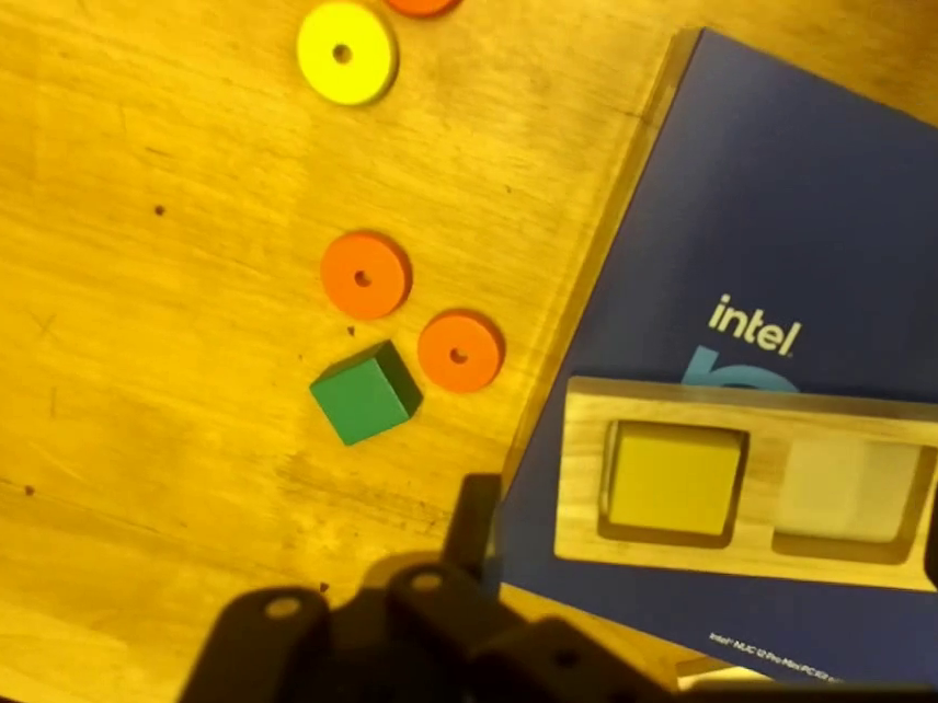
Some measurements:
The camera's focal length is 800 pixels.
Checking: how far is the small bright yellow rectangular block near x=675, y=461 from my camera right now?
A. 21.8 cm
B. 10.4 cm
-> A
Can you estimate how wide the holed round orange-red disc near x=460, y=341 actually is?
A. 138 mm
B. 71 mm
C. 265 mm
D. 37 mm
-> D
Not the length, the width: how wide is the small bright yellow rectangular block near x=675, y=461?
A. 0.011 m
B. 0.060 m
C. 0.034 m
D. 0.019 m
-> C
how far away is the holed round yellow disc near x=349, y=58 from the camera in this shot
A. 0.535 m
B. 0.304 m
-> B
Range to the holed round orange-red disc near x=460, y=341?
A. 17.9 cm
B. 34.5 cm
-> B
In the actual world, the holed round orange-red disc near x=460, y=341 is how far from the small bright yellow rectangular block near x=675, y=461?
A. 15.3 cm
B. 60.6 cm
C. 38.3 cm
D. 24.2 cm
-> A
